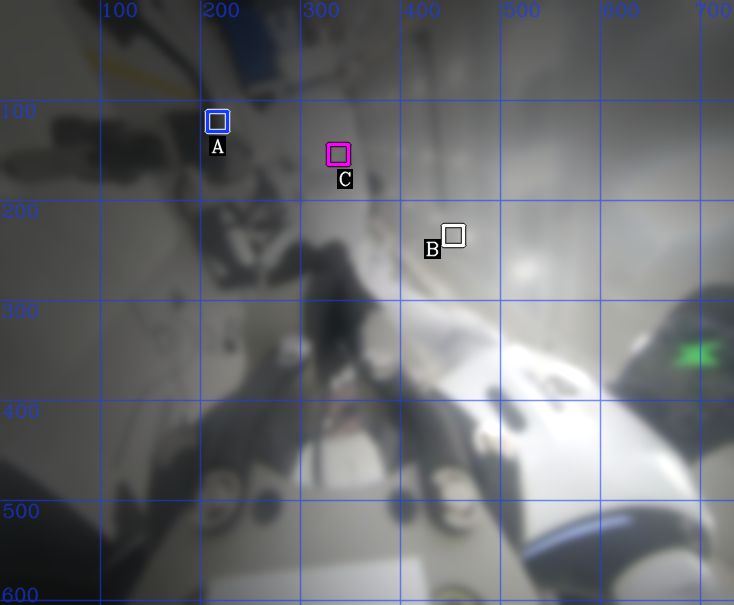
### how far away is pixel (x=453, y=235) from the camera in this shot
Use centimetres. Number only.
626.8

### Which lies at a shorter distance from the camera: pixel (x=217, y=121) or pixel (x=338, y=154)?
pixel (x=217, y=121)

